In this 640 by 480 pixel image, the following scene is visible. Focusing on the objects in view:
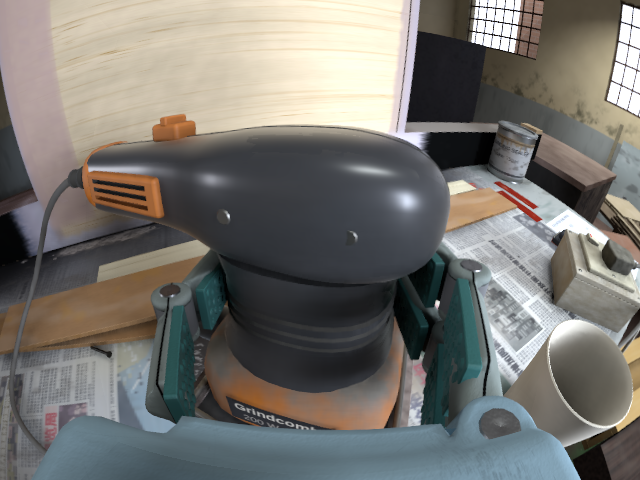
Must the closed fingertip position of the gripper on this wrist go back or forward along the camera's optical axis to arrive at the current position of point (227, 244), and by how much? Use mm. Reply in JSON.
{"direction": "back", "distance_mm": 43}

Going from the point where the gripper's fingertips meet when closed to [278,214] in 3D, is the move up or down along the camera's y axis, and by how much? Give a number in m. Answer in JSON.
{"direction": "up", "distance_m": 0.020}

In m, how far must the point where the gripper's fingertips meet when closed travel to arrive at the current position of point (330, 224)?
0.06

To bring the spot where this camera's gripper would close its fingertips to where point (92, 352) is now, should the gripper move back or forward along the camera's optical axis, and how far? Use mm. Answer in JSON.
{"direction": "forward", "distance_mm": 92}

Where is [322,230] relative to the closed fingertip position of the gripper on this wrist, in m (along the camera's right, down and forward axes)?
(0.002, -0.016, -0.056)

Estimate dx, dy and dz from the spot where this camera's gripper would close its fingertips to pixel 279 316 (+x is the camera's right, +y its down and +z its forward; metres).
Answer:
(-0.012, 0.011, -0.035)

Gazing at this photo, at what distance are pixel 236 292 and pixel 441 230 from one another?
71 millimetres

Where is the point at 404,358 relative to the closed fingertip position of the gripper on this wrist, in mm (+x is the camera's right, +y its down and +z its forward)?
(51, 56, 32)

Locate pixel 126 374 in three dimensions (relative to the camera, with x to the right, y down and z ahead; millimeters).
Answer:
(-175, 122, 212)

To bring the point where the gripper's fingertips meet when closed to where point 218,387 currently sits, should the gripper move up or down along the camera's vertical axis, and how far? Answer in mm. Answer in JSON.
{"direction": "down", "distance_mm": 50}

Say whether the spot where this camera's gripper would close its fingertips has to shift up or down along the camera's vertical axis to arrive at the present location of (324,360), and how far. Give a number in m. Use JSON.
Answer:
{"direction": "down", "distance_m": 0.029}

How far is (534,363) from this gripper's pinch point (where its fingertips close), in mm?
165

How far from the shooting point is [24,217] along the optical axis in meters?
0.28

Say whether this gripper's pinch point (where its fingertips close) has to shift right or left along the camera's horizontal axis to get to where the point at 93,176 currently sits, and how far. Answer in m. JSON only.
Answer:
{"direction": "left", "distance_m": 0.104}

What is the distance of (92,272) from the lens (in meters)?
0.31

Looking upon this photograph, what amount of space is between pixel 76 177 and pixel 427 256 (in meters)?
0.19

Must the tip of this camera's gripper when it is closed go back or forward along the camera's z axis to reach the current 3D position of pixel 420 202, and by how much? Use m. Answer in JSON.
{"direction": "back", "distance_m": 0.057}

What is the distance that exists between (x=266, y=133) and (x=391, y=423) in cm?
14.0

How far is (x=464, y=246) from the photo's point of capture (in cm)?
37.8

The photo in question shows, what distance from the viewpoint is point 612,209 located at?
1.45 m
